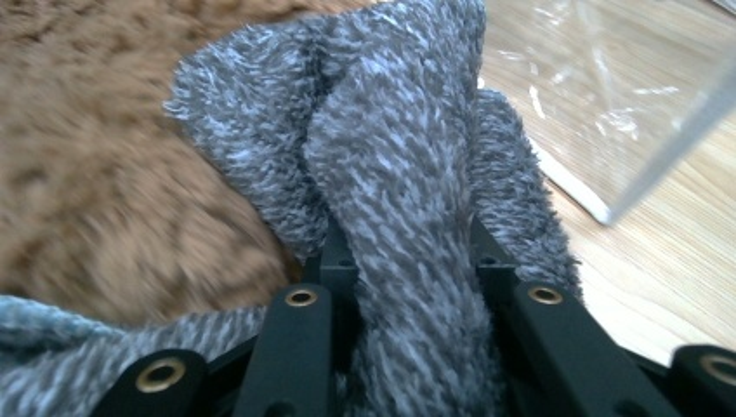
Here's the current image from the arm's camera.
- How far is the fabric @ (400, 174) from where the picture was taken (inches)? Digits only.
= 3.1
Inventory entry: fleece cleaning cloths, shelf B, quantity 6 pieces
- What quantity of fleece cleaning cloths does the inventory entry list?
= The entry lists 6 pieces.
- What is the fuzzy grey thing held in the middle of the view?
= A piece of plush fabric
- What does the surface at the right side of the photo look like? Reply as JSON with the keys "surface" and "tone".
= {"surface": "wood grain", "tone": "light"}
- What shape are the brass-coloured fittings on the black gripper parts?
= They are round, like small rings.
